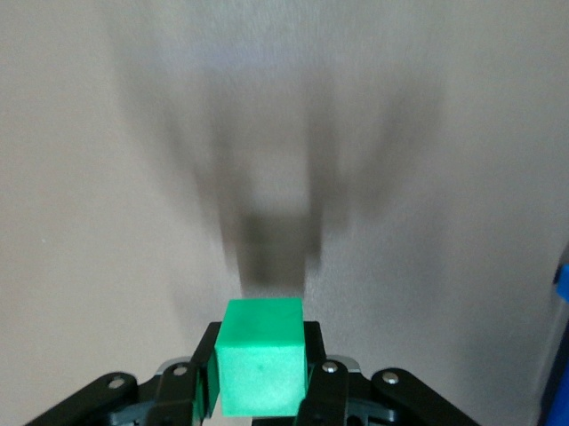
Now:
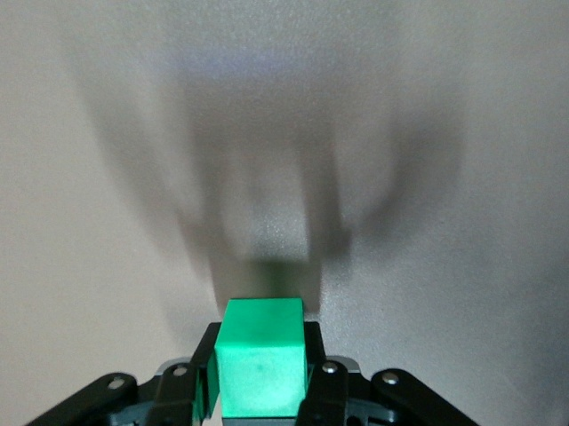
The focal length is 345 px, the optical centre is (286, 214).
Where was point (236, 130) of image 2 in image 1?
[286, 272]
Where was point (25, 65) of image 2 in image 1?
[141, 224]
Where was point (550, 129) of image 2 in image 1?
[498, 282]
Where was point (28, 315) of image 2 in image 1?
hidden
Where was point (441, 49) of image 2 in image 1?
[429, 233]
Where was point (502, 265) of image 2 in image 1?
[466, 364]
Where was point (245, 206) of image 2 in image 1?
hidden
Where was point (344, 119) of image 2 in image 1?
[362, 270]
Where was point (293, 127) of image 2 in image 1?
[326, 273]
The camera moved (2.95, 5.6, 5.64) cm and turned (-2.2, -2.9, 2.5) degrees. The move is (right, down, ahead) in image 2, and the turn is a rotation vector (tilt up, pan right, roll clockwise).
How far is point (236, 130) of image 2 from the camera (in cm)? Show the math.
In image 1: (286, 272)
Lens distortion: small
With the camera's turn undone = (286, 272) rotated by (2.2, 2.9, -2.5) degrees = (306, 258)
Parallax in y = 258 - 130 = 128 px
Pixels from centre = 258 - 214 = 44 px
Depth = (focal length * move down - pixels from centre * move ahead) / parallax = (345 * 5.6 - 44 * 5.64) / 128 = (1932 - 248.16) / 128 = 1683.84 / 128 = 13.2 cm
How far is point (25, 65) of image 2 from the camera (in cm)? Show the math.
In image 1: (141, 224)
Lens distortion: small
With the camera's turn undone = (141, 224) rotated by (2.2, 2.9, -2.5) degrees = (161, 216)
Parallax in y = 216 - 65 = 151 px
Pixels from centre = 216 - 214 = 2 px
Depth = (focal length * move down - pixels from centre * move ahead) / parallax = (345 * 5.6 - 2 * 5.64) / 151 = (1932 - 11.28) / 151 = 1920.72 / 151 = 12.7 cm
